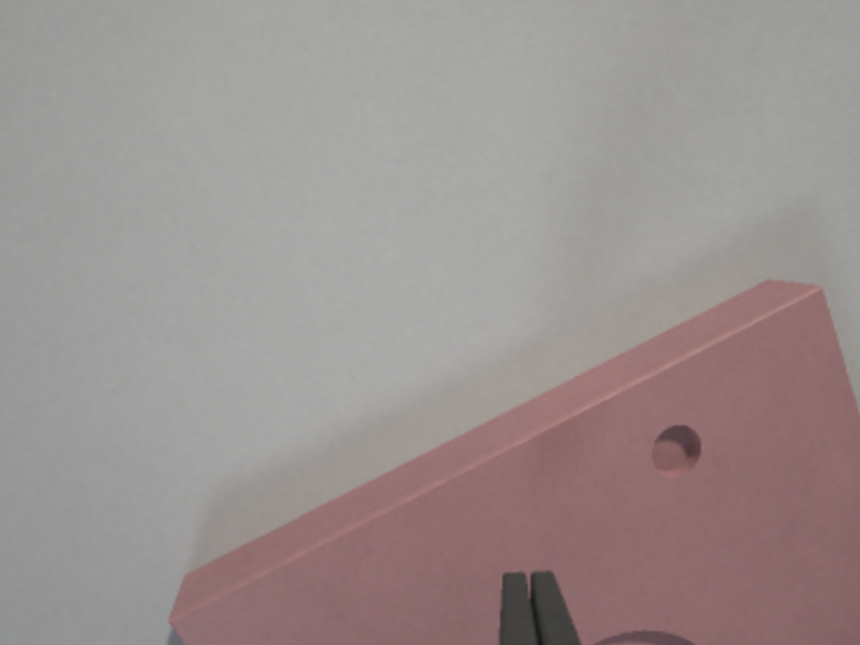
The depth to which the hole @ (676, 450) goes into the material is 4 mm.
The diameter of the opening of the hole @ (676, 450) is 12 mm.
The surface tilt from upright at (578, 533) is 90°.
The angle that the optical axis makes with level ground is 77°.
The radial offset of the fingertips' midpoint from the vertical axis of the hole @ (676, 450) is 46 mm.
